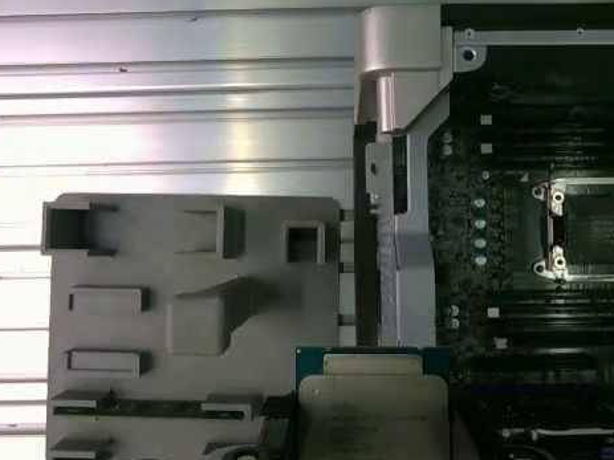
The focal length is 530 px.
The depth of the cpu at pixel (373, 440) is 5.7 in.
The tray at pixel (133, 290) has a depth from the camera of 15.5 in.
The camera depth at point (566, 101) is 14.3 in.
As the crow flies, the tray at pixel (133, 290) to the cpu at pixel (373, 440) is 11.3 in.
From the camera's viewpoint, the farther of point (162, 145) and point (577, 58) is point (162, 145).
